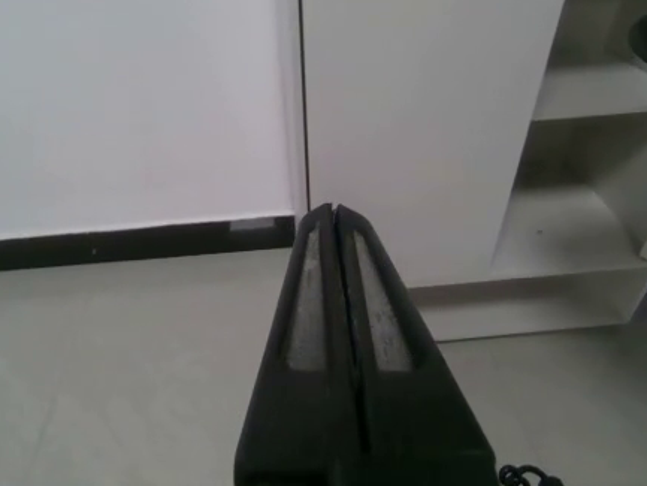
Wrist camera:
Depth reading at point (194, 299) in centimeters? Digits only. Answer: 89.5
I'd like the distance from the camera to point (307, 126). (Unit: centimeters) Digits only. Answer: 55.0
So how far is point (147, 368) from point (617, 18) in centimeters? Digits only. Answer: 94.4
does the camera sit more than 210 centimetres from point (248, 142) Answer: nope
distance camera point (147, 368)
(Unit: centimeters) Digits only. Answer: 79.1
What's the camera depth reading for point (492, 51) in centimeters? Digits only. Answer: 53.4
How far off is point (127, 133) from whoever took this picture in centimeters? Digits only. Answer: 82.3
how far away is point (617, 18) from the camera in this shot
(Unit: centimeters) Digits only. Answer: 79.2
